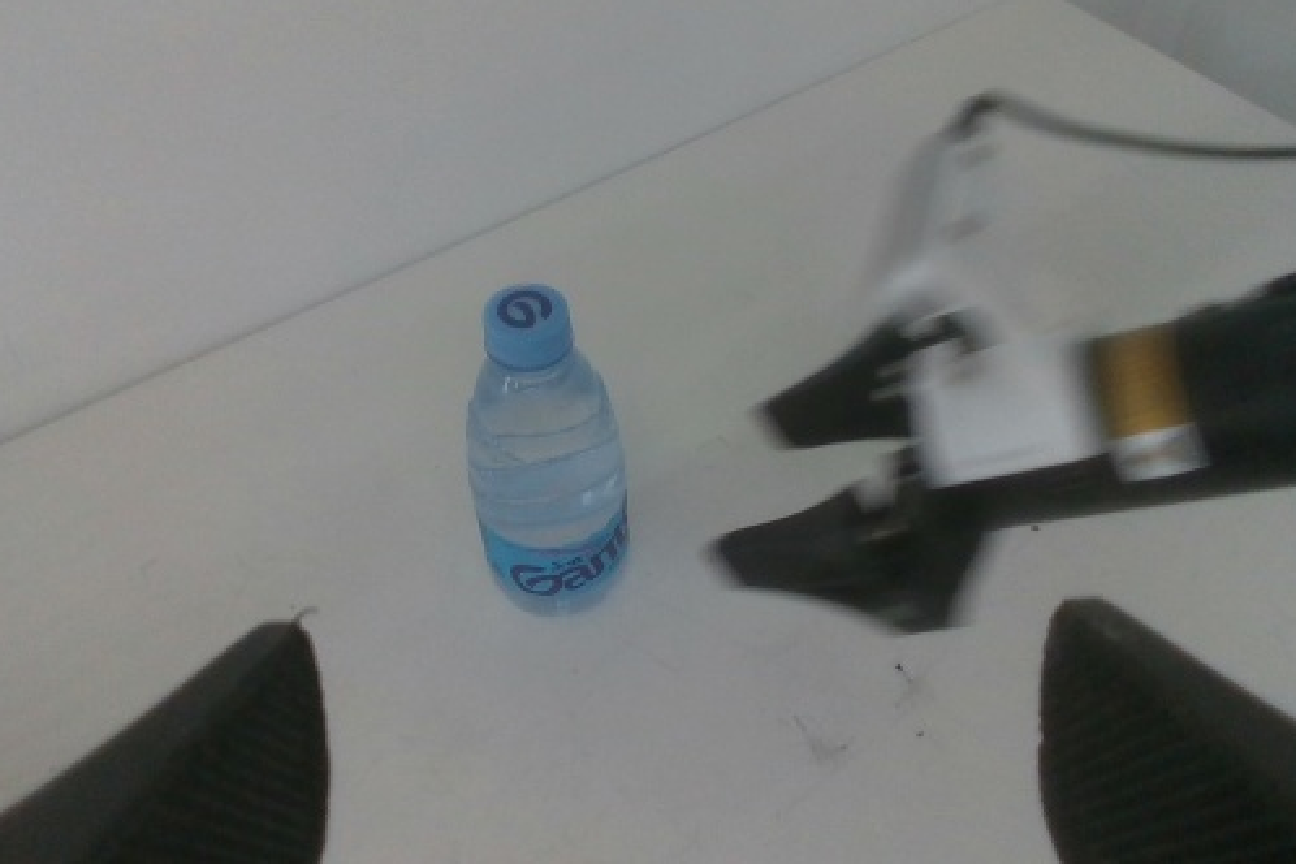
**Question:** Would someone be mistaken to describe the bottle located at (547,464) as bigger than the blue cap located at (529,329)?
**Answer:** No

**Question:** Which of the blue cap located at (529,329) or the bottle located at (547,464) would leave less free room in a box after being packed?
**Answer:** The bottle

